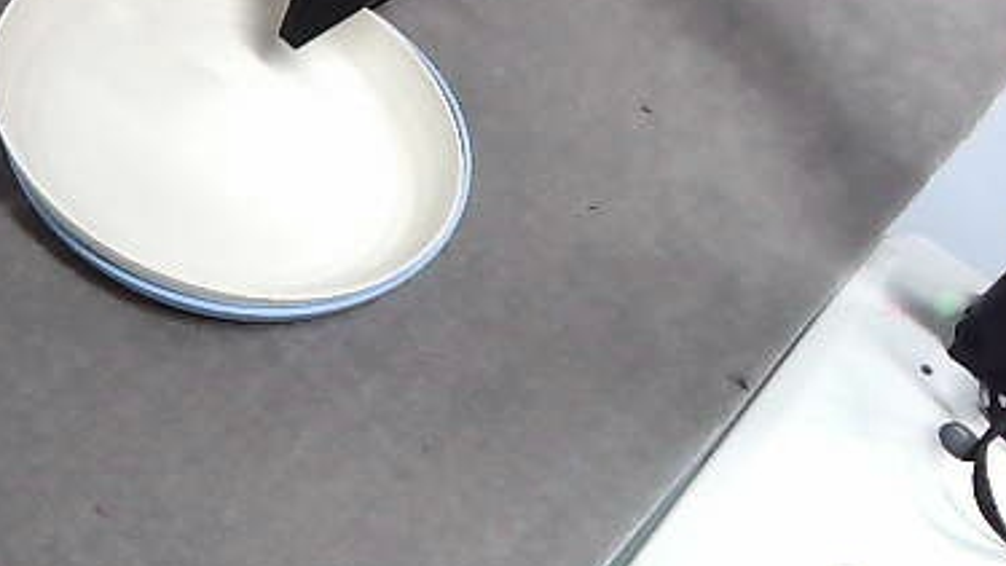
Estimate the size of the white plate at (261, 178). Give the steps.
True size ≈ 20.3 cm
Edges: (7, 12), (433, 250)
Apparent size = √((433 − 7)² + (250 − 12)²) = 488 px
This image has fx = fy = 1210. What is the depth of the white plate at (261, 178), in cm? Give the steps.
Depth = focal length × true size ÷ apparent size = 1210 × 20.3 ÷ 488 = 50.3 cm
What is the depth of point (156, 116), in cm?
53.3
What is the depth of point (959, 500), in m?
0.52
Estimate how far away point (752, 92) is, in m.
0.65
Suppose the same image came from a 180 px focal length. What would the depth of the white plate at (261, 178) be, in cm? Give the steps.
Depth = focal length × true size ÷ apparent size = 180 × 20.3 ÷ 488 = 7.5 cm
